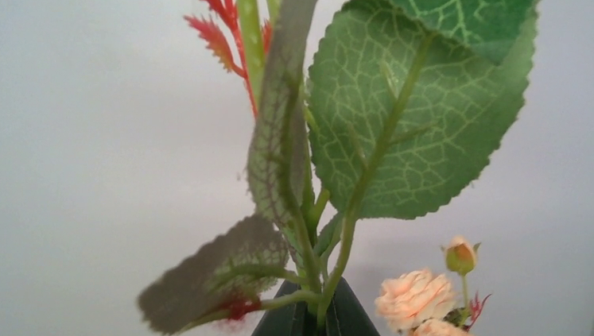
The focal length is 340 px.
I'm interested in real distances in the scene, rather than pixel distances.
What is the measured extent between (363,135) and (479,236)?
471mm

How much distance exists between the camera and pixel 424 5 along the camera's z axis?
6.3 centimetres

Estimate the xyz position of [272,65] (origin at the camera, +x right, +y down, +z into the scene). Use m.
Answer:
(-0.005, -0.020, 0.066)

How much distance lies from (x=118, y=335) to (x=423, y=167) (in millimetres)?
600

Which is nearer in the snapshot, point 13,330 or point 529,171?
point 529,171

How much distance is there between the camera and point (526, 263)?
0.473 meters

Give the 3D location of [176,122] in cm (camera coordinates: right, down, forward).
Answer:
(-15.5, -5.9, 45.0)

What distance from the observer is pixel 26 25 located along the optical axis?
431 mm

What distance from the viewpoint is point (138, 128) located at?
17.89 inches

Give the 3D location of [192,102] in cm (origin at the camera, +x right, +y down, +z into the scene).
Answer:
(-13.3, -8.4, 44.4)

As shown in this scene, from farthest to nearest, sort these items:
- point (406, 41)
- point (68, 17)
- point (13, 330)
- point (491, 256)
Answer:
1. point (13, 330)
2. point (491, 256)
3. point (68, 17)
4. point (406, 41)

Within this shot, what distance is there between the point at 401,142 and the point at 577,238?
1.805ft

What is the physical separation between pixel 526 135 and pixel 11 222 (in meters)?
0.711

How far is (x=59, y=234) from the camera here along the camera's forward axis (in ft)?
1.611

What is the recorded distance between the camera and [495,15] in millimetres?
60

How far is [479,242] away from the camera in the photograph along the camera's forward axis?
46.8cm

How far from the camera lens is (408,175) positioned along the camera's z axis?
0.078 meters

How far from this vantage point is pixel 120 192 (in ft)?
1.559

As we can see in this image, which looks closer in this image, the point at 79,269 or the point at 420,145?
the point at 420,145

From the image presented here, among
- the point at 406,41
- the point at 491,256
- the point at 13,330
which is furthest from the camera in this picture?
the point at 13,330

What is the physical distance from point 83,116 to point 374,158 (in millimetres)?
482
